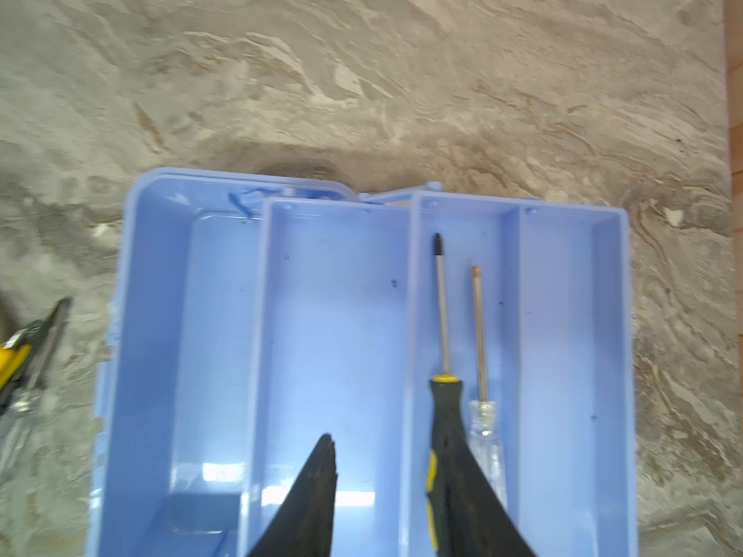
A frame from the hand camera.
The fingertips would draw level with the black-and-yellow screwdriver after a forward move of 0.059 m.
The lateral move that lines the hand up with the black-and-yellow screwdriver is 0.035 m right.
